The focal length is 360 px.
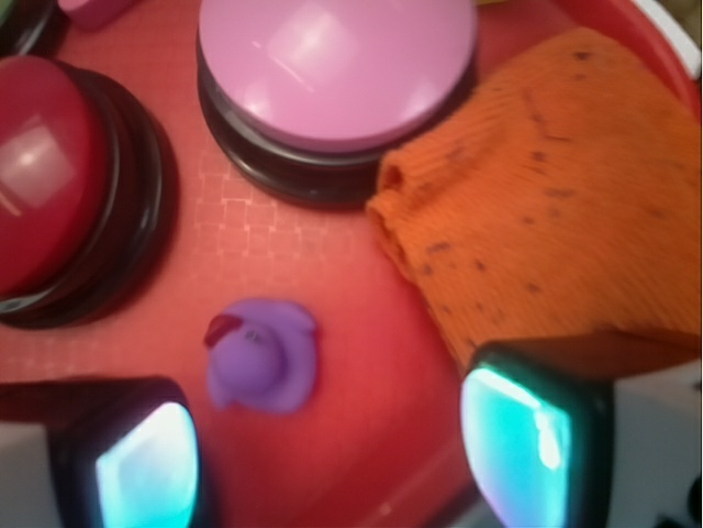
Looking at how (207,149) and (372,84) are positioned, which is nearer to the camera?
(372,84)

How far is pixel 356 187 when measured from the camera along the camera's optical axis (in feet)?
0.34

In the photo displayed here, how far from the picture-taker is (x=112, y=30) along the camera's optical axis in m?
0.13

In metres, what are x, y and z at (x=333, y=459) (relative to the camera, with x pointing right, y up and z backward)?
(0.000, -0.058, -0.109)

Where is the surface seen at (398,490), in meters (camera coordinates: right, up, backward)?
(0.018, -0.061, -0.097)

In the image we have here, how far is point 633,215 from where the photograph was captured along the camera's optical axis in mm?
86

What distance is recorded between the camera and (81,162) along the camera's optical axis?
0.288 ft

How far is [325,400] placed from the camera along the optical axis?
11.1 cm

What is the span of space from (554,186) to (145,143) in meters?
0.12

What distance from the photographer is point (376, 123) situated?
3.50 inches

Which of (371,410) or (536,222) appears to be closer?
(536,222)

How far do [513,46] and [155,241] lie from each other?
0.455 ft

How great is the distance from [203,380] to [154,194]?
0.06 meters

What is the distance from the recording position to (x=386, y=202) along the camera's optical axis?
9.4cm

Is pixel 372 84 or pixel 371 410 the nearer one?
pixel 372 84

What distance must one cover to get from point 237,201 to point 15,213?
0.195 feet

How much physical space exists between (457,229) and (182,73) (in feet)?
0.35

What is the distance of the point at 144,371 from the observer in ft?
0.37

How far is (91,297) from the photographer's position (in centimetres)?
10.3

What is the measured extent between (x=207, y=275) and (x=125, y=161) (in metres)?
0.04

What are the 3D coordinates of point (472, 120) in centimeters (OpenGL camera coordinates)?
(3.7, 4.0, -9.5)
